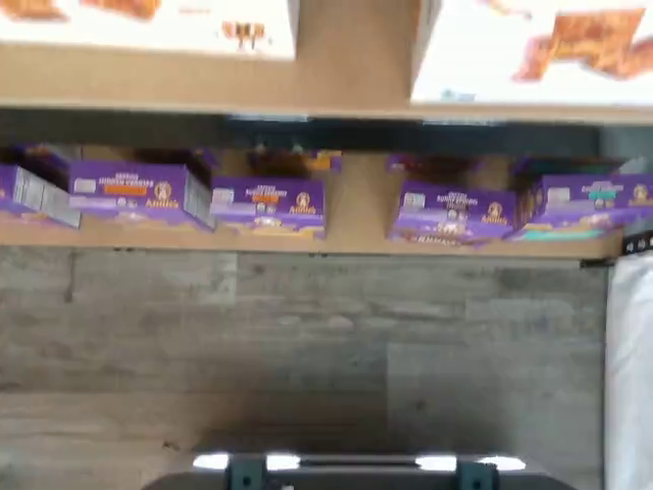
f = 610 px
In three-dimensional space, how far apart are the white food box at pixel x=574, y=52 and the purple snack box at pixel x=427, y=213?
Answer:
509 millimetres.
